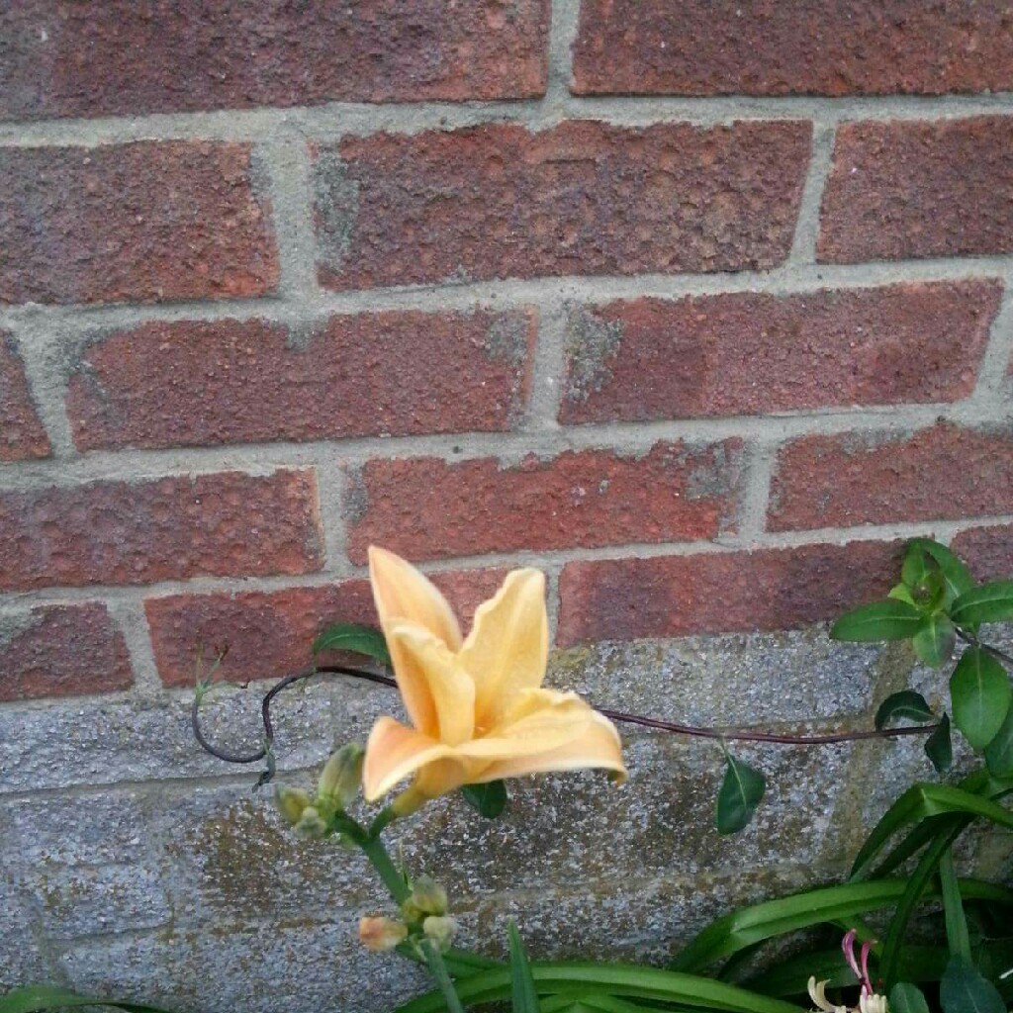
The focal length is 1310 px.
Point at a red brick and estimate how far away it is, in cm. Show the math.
Position in the image: (558, 202)
Endpoints: (320, 214), (801, 190)
Span in the image = sqrt((801 - 320)**2 + (214 - 190)**2) = 482 px
Physical span ~ 20.9 cm
Distance = focal length * physical span / span in the image = 1310 * 20.9 / 482 = 56.8 cm
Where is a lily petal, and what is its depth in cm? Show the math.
Position in the image: (417, 609)
Endpoints: (393, 553), (431, 733)
Span in the image = sqrt((431 - 393)**2 + (733 - 553)**2) = 184 px
Physical span ~ 6.6 cm
Distance = focal length * physical span / span in the image = 1310 * 6.6 / 184 = 47.0 cm
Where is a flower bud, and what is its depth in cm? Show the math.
Position in the image: (341, 776)
Endpoints: (332, 802), (354, 743)
Span in the image = sqrt((354 - 332)**2 + (802 - 743)**2) = 63 px
Physical span ~ 2.2 cm
Distance = focal length * physical span / span in the image = 1310 * 2.2 / 63 = 45.7 cm
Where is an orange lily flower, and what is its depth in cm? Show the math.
Position in the image: (474, 690)
Endpoints: (369, 553), (620, 776)
Span in the image = sqrt((620 - 369)**2 + (776 - 553)**2) = 336 px
Physical span ~ 11.5 cm
Distance = focal length * physical span / span in the image = 1310 * 11.5 / 336 = 44.8 cm
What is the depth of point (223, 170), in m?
0.54
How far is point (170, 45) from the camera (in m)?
0.52
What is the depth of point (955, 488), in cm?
66.3
